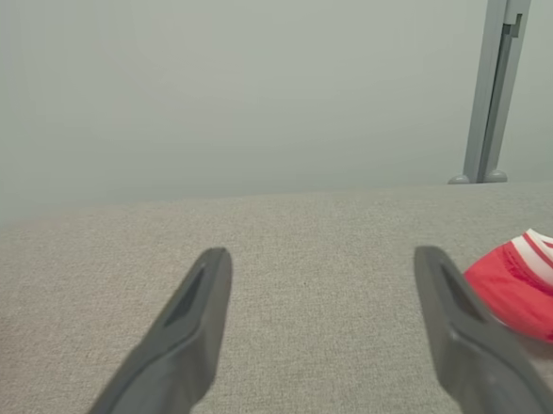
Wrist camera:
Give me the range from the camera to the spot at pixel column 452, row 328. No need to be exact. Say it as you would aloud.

eight centimetres

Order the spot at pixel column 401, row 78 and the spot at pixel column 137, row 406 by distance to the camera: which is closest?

the spot at pixel column 137, row 406

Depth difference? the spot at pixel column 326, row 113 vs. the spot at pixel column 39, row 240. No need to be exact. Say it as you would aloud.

twenty-nine centimetres

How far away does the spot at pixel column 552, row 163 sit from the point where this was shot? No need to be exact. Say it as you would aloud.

eighty centimetres

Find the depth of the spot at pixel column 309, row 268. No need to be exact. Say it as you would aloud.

thirty-six centimetres

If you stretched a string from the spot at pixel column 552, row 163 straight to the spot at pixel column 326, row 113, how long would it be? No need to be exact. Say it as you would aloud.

forty-three centimetres

